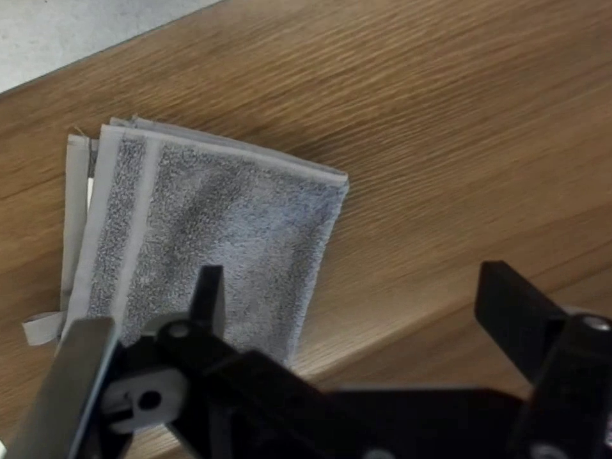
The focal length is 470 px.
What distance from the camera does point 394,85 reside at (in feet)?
1.10

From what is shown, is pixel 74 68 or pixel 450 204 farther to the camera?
pixel 450 204

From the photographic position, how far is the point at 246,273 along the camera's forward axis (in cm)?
32.3

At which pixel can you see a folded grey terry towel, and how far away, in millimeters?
(222, 217), 301 millimeters

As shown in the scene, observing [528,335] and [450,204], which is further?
[450,204]

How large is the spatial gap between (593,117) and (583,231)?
0.09 m

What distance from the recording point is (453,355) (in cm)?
41.0

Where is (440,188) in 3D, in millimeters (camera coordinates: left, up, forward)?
(-101, 31, 364)

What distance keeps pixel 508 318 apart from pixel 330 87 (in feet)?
0.75

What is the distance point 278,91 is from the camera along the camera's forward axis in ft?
1.05

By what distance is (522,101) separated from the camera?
0.36 meters

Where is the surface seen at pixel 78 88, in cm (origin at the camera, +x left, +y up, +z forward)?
(14.6, 9.1, 29.5)

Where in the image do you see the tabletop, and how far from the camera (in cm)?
[491,140], 36.1 cm

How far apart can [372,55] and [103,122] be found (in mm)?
187

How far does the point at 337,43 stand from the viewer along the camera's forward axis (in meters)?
0.32

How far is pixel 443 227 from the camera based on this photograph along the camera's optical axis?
0.37m

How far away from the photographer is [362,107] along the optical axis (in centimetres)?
33.5

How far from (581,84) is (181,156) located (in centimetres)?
29.7

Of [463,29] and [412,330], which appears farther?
[412,330]
